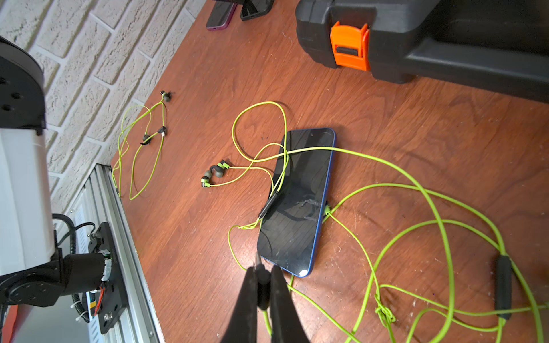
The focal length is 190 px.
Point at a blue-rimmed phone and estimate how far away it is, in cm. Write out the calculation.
Pixel: (300, 208)
Edges: (272, 193), (326, 205)
Apparent span = sqrt((326 - 272)**2 + (205 - 193)**2) = 55 px
Physical span ~ 5.8 cm
Depth = focal length * physical span / apparent span = 190 * 5.8 / 55 = 20.0 cm
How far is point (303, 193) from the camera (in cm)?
20.4
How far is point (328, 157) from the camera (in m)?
0.199
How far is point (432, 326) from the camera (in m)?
0.142
